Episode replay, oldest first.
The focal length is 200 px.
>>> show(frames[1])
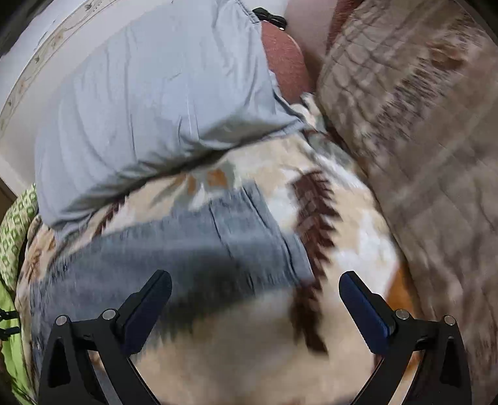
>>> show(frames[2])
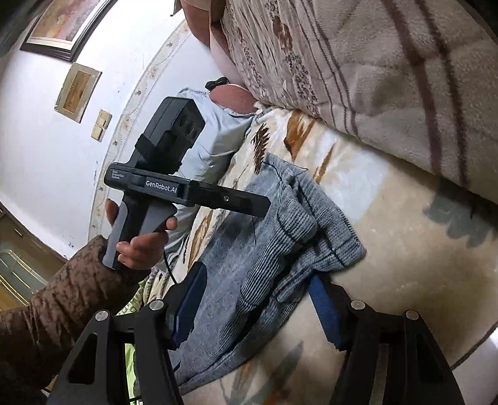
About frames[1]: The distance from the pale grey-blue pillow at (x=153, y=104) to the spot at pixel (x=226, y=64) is 5 inches.
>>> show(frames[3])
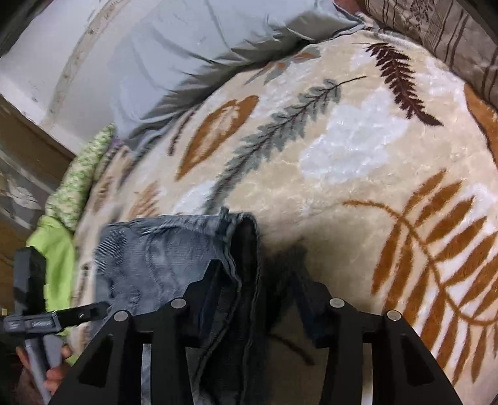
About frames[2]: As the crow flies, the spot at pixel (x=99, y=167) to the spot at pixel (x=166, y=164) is 42 inches.
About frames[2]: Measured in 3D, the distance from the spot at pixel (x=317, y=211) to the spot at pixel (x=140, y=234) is 8 inches.
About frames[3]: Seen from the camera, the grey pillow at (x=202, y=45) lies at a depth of 12 inches.
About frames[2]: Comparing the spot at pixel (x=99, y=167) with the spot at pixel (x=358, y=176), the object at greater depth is the spot at pixel (x=99, y=167).
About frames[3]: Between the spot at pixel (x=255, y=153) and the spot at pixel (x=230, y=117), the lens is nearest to the spot at pixel (x=255, y=153).
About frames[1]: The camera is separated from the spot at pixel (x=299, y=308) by 7 inches.
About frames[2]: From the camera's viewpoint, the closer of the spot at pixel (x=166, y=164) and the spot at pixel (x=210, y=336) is the spot at pixel (x=210, y=336).
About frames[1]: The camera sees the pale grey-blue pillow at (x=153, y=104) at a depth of 10 inches.
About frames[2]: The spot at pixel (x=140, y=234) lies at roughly 8 inches from the camera.
